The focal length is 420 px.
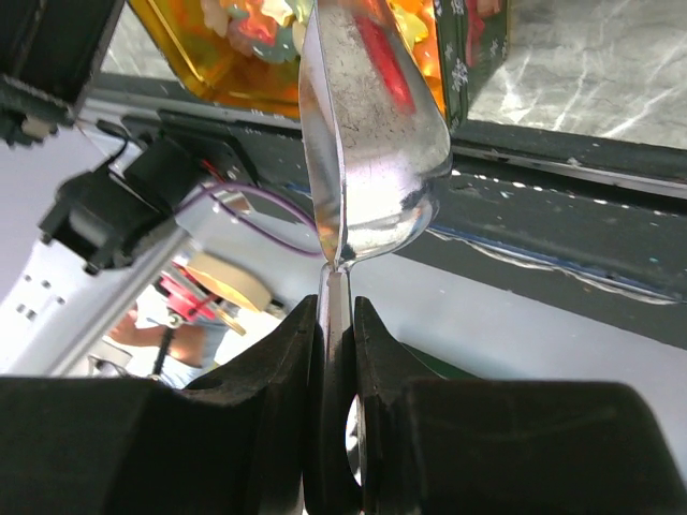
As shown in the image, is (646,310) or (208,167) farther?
(208,167)

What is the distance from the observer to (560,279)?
27.6 cm

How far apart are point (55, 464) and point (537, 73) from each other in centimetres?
20.2

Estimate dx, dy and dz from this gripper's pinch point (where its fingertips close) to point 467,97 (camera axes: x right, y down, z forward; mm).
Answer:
(50, -79, 11)

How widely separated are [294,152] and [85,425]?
32.6 centimetres

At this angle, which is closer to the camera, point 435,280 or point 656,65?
point 656,65

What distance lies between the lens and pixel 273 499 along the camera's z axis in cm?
7.0

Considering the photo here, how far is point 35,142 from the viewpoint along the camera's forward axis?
0.178 meters

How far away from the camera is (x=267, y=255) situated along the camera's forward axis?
60.9 centimetres

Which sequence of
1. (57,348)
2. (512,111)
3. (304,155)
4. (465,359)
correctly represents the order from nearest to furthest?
(512,111) → (304,155) → (465,359) → (57,348)

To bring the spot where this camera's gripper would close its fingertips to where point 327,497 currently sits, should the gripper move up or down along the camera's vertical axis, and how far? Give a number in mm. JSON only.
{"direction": "down", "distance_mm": 30}

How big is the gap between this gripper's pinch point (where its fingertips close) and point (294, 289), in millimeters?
534

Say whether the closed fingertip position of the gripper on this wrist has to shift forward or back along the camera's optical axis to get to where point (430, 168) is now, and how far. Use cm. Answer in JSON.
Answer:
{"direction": "back", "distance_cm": 3.2}

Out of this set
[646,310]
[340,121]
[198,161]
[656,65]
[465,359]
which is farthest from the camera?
[465,359]

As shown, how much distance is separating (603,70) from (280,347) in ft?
0.532

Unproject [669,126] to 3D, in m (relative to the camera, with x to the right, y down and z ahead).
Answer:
(0.127, -0.052, 0.166)

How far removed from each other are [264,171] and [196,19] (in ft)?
0.566

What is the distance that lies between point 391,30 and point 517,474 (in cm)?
11.4

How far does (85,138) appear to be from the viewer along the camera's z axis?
2.083 feet

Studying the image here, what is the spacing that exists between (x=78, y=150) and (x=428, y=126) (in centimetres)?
68.3

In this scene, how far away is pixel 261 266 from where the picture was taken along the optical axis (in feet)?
2.227

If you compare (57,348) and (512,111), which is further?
(57,348)

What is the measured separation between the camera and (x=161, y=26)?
0.725ft

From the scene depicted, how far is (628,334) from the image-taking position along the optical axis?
283mm

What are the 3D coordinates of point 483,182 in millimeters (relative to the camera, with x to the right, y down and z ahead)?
(78, -43, 249)

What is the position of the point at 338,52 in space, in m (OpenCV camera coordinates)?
(-0.003, -0.050, 0.104)

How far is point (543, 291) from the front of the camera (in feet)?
0.977
